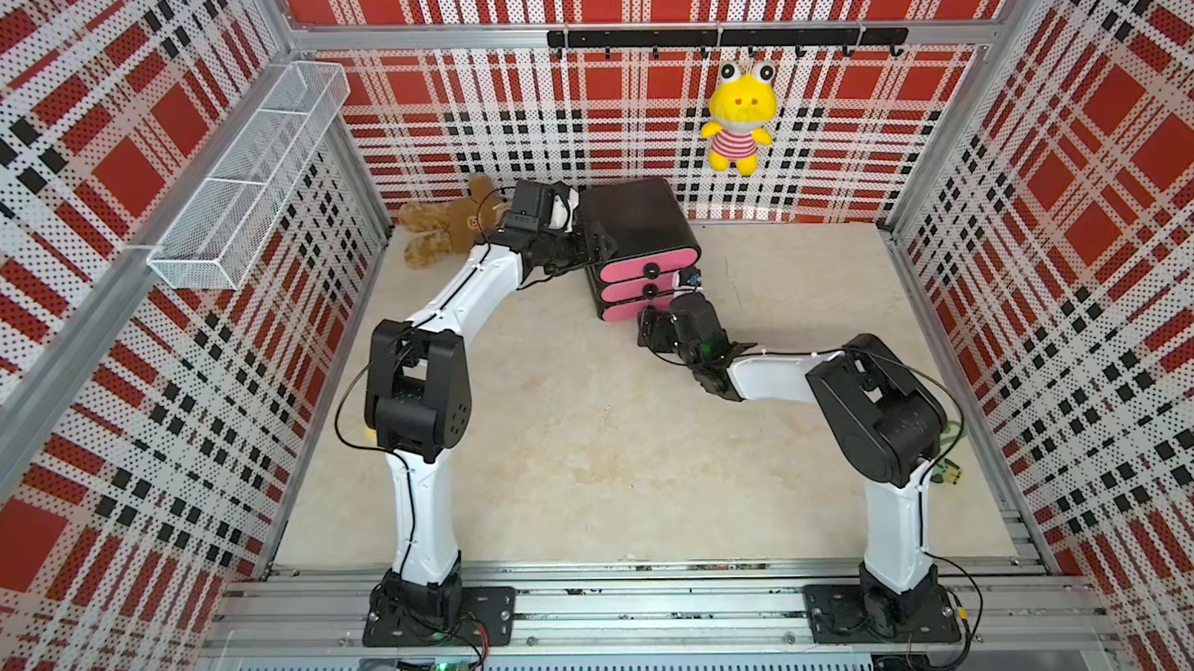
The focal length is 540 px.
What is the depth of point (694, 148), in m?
1.15
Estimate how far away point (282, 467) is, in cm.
92.0
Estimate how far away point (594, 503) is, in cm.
85.9
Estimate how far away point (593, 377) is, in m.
1.00
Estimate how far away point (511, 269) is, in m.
0.68
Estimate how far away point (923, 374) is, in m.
0.54
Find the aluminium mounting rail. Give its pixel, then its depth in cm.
(663, 609), 76.4 cm
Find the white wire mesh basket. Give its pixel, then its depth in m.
(261, 161), 0.803 m
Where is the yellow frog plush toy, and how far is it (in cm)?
(741, 101), 93.7 cm
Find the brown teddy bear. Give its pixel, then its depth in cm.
(439, 230), 114.8 cm
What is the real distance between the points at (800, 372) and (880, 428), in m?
0.10
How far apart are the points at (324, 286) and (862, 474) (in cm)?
97.7
